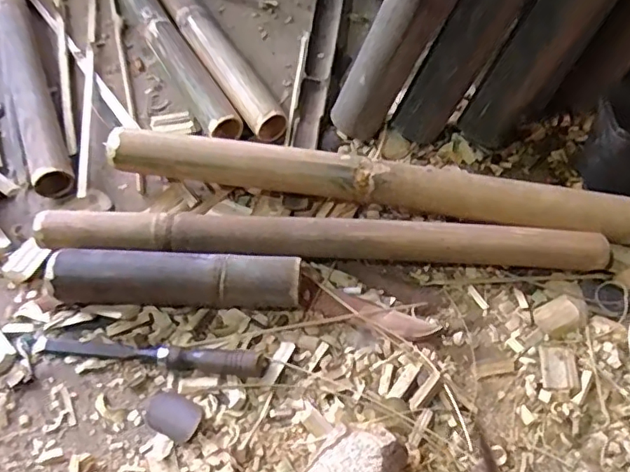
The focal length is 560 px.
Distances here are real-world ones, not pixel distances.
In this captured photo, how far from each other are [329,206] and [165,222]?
20.2cm

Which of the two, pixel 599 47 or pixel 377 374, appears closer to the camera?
pixel 377 374

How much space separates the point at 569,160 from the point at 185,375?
0.586 meters

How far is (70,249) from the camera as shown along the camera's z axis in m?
0.619

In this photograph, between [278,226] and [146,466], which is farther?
[278,226]

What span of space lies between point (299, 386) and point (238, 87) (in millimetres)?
410

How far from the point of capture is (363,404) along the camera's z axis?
1.896ft

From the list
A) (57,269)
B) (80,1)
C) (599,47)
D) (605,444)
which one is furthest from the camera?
(80,1)

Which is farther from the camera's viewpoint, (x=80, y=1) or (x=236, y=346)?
(x=80, y=1)

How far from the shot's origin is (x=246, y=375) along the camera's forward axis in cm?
59.4

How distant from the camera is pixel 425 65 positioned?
714 mm

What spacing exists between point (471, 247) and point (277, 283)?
0.744ft

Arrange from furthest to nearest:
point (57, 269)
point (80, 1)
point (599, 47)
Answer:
point (80, 1), point (599, 47), point (57, 269)

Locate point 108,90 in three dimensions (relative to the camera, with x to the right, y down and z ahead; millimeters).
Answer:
(-300, -213, 841)

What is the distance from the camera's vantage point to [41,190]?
0.720 metres

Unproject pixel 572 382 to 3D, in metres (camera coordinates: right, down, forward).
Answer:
(0.278, 0.158, 0.585)

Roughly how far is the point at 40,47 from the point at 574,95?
2.587 ft

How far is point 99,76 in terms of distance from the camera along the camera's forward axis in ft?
2.801

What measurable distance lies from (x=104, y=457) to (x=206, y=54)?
535 millimetres

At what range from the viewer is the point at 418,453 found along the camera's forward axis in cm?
55.1

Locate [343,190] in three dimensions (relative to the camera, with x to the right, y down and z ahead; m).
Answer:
(0.036, -0.056, 0.686)

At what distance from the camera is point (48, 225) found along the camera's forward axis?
2.127 ft

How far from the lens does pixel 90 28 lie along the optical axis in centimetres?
91.3
